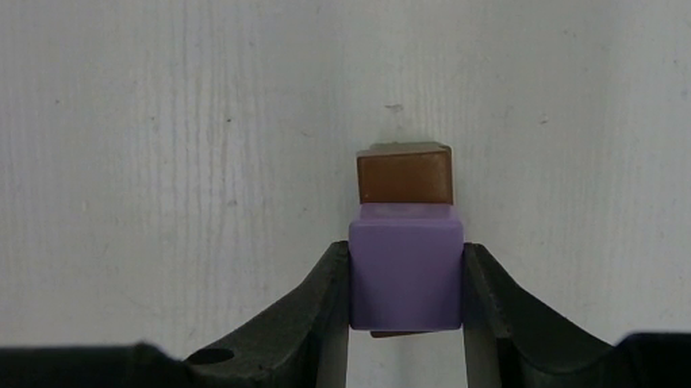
Distance between end-effector fingertips and the lilac block near (x=406, y=272)? [millimeters] Digits only. -> 14
